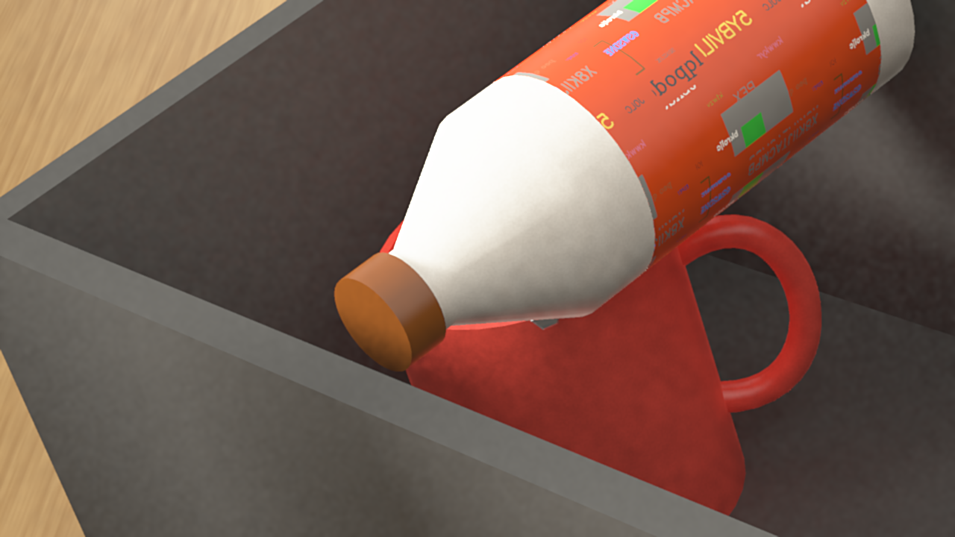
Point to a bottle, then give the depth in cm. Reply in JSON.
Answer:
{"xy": [612, 157], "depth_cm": 86.2}

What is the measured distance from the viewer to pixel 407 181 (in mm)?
1014

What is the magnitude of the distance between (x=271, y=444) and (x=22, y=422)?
1.101ft

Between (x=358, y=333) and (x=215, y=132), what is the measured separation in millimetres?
118

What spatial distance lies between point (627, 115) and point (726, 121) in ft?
0.104

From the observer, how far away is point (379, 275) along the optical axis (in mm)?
850

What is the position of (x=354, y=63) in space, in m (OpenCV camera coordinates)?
(-0.038, -0.064, 0.988)

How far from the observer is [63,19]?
1421 millimetres

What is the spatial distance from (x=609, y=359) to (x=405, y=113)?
12.4 centimetres

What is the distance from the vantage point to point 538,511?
0.742 metres

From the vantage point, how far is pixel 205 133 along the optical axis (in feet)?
3.136

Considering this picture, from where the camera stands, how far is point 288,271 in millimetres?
990

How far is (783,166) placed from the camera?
1.042 m

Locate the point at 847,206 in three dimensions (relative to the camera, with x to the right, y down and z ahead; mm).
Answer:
(119, -20, 1028)

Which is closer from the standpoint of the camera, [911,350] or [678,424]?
[678,424]

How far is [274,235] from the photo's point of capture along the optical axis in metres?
0.983

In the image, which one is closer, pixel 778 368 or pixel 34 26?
pixel 778 368

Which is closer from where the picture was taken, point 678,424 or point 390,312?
point 390,312
